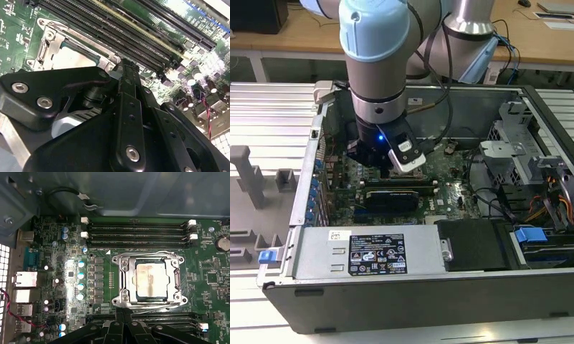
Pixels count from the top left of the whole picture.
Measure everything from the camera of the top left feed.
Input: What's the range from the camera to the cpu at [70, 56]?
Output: 17.7 centimeters
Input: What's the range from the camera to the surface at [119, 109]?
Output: 8.5 centimeters
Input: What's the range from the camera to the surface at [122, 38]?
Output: 16.2 centimeters
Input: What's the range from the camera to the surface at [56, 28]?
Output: 16.5 centimeters
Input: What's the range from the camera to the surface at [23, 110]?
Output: 6.5 centimeters
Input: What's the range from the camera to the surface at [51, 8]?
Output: 15.2 centimeters
